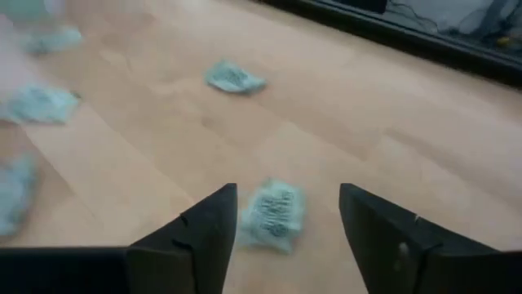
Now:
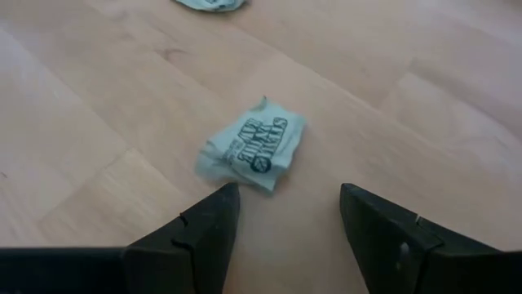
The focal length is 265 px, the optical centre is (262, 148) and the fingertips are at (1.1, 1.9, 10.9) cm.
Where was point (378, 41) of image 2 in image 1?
[360, 113]
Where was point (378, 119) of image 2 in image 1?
[363, 169]
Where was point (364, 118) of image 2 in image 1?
[354, 168]
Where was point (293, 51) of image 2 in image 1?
[298, 121]
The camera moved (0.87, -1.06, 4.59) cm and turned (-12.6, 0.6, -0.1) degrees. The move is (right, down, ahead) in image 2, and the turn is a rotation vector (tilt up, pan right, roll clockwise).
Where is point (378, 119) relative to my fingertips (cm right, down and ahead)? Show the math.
Match in image 1: (363, 169)
Lens distortion: small
Without the rotation = (363, 169) rotated by (12.6, -0.6, 0.1) degrees = (361, 111)
Shift in x = 361 - 378 = -17 px
Pixels from centre = 361 - 262 = 99 px
Depth = (focal length * move right - pixels from centre * move ahead) / shift = (265 * 0.87 - 99 * 4.59) / (-17) = (230.55 - 454.41) / (-17) = -223.86 / (-17) = 13.2 cm
Right of the camera = (x - centre x) * depth / focal length = (378 - 262) * 13.2 / 265 = 5.8 cm
Down from the camera = (y - centre y) * depth / focal length = (119 - 148) * 13.2 / 265 = -1.4 cm
From the fingertips = (right, down, depth) - fingertips = (5.8, -1.4, 13.2) - (1.1, 1.9, 10.9) = (4.7, -3.3, 2.3) cm
Is that point where the fingertips would close? no
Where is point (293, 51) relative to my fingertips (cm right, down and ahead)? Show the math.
Match in image 1: (298, 121)
Lens distortion: small
Without the rotation = (298, 121) rotated by (12.6, -0.6, 0.1) degrees = (297, 60)
Shift in y = 60 - 51 = 9 px, too small to triangulate
Depth ~ 15.1 cm
Right of the camera = (x - centre x) * depth / focal length = (293 - 262) * 15.1 / 265 = 1.8 cm
Down from the camera = (y - centre y) * depth / focal length = (51 - 148) * 15.1 / 265 = -5.5 cm
From the fingertips = (right, down, depth) - fingertips = (1.8, -5.5, 15.1) - (1.1, 1.9, 10.9) = (0.7, -7.4, 4.2) cm
Is that point where the fingertips would close? no
